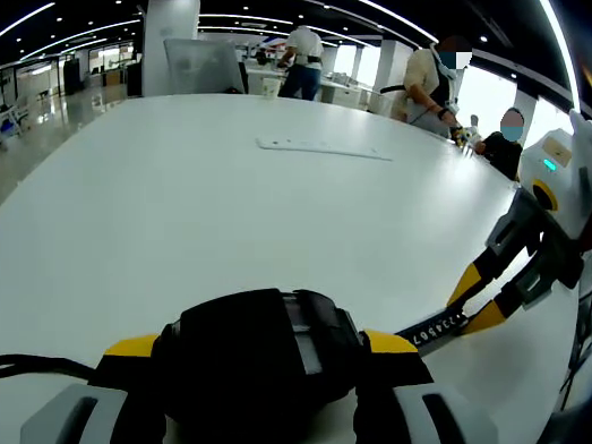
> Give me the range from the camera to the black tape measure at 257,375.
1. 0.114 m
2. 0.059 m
2.
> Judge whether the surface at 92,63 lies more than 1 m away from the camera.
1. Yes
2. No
1.
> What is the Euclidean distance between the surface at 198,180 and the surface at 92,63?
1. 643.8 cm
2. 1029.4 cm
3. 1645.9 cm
1.
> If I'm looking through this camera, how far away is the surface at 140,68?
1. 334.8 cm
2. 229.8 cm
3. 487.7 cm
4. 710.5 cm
1.
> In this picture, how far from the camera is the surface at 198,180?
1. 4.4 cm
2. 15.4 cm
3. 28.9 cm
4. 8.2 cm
3.
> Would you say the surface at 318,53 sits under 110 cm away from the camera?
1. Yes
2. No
2.
